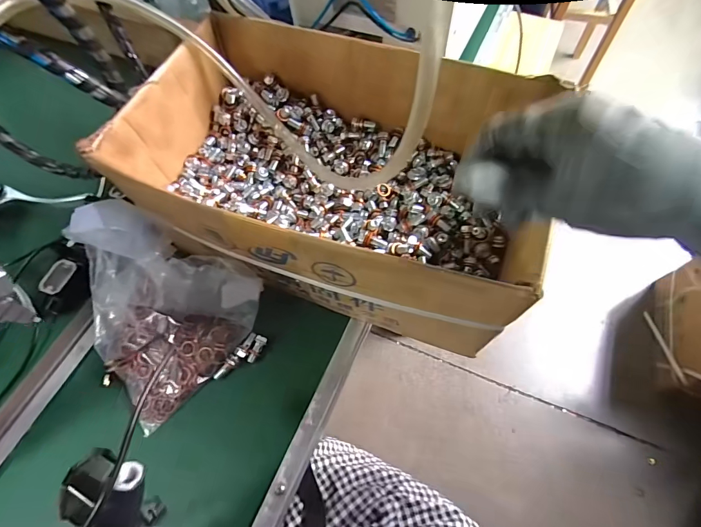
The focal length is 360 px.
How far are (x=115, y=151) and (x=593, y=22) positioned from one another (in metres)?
1.99

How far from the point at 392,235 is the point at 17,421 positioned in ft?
1.38

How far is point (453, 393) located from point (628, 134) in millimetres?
999

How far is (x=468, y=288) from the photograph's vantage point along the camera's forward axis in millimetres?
240

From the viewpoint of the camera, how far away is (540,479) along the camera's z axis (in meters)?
0.92

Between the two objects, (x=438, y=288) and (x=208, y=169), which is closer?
(x=438, y=288)

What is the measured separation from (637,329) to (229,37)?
1273 mm

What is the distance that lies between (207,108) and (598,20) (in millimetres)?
1855

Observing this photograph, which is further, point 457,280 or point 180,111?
point 180,111

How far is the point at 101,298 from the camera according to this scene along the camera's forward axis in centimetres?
36.9

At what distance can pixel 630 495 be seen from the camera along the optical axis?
886mm

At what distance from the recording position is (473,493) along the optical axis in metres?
0.92

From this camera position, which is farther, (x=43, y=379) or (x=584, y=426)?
(x=584, y=426)

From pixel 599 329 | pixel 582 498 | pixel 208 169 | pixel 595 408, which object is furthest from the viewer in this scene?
pixel 599 329

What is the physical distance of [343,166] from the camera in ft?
1.36

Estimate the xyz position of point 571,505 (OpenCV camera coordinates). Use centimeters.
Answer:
(54.3, 59.4, 89.3)

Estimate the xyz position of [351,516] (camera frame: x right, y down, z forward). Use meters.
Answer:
(0.001, 0.287, 0.414)

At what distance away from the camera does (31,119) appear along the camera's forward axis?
609 mm

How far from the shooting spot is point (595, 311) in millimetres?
1204

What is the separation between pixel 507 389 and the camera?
1049mm

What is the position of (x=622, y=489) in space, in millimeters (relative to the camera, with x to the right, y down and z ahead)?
(673, 557, 897)

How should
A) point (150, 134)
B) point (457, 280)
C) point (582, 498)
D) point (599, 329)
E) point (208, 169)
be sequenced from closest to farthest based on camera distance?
point (457, 280)
point (150, 134)
point (208, 169)
point (582, 498)
point (599, 329)
